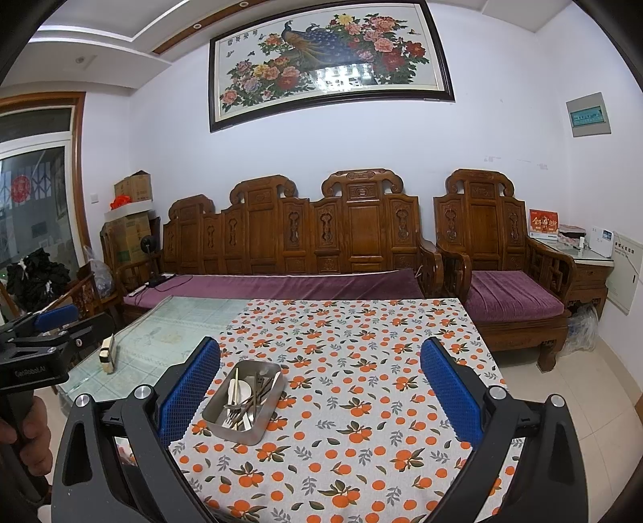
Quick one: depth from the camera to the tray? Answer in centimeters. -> Close to 38.4 cm.
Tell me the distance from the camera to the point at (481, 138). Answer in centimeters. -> That's 121.7 cm.
